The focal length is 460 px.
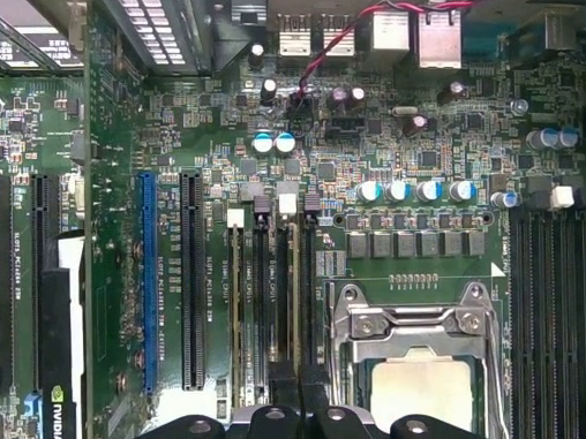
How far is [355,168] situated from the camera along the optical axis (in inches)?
7.93

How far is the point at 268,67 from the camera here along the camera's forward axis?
7.73 inches

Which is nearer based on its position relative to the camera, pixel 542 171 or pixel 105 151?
pixel 105 151

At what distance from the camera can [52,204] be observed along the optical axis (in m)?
0.183

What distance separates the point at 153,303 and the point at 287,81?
0.111 metres

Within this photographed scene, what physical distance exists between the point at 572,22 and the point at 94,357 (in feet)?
0.706

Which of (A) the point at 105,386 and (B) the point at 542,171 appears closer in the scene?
(A) the point at 105,386

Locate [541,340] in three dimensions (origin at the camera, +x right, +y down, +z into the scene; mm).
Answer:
(108, 53, 205)

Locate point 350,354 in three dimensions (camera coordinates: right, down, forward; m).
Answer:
(0.024, 0.057, 0.197)

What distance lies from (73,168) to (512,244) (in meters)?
0.195

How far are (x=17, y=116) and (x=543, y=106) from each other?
0.232 metres

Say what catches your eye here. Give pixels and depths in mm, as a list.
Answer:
- processor socket (421,369): 198 mm

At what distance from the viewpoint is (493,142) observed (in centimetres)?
20.8

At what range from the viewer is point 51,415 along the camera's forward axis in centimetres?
12.3

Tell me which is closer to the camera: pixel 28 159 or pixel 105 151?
pixel 105 151

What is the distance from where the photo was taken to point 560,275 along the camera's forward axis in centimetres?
20.9

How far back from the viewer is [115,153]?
0.144 metres

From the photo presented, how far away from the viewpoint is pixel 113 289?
14.2cm
